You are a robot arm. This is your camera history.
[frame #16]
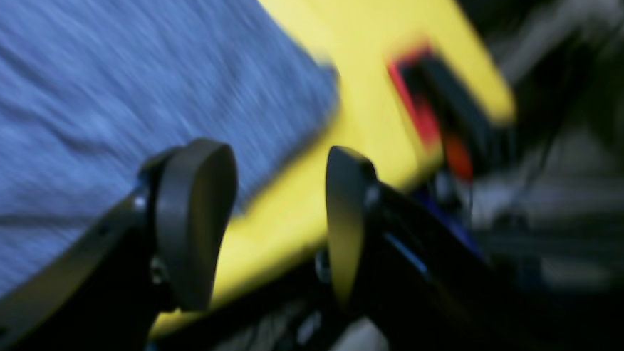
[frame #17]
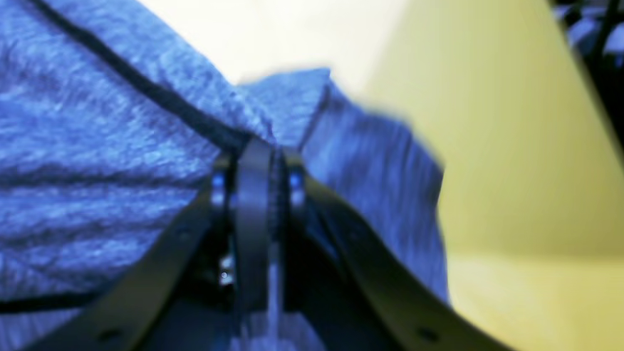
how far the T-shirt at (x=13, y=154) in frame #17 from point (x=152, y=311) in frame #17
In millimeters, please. approx. 89 millimeters
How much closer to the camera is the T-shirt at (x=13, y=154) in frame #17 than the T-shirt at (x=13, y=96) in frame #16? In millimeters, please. 136 millimeters
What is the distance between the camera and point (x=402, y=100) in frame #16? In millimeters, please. approx. 276 millimeters
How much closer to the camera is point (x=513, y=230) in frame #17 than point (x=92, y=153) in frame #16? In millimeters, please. 82 millimeters
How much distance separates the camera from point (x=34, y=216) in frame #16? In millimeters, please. approx. 238 millimeters
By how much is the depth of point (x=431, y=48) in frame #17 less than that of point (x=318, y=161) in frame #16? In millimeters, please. 63 millimeters
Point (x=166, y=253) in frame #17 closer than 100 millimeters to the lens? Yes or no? yes
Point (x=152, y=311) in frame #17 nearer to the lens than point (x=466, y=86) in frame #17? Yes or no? yes
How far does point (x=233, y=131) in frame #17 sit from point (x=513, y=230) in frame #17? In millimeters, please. approx. 124 millimeters
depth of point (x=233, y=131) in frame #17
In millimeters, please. approx. 124 millimeters
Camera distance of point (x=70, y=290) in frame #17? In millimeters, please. approx. 109 millimeters
